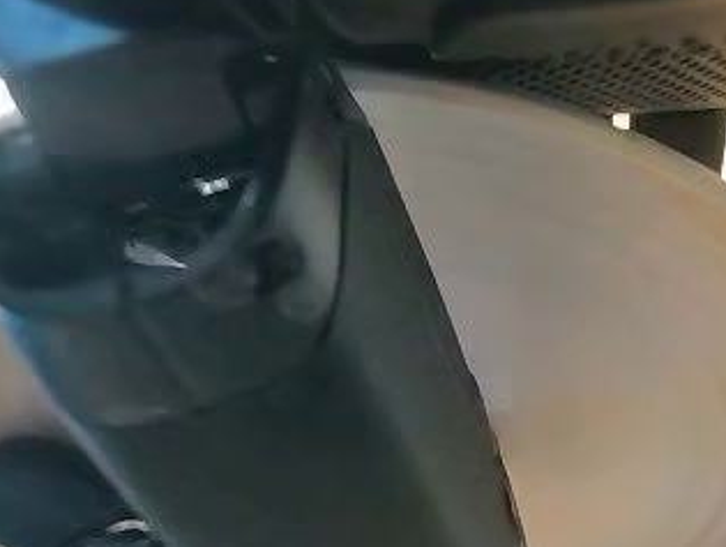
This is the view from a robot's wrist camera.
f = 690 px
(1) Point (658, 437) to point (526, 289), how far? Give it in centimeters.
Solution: 4.2 centimeters
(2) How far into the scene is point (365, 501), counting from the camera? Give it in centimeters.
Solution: 6.7 centimeters
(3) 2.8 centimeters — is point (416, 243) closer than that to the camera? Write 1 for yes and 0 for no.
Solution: 0
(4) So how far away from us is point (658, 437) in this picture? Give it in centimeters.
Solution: 12.4 centimeters
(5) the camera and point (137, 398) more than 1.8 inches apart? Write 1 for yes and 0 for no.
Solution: 1
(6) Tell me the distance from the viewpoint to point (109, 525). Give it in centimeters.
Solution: 13.5 centimeters
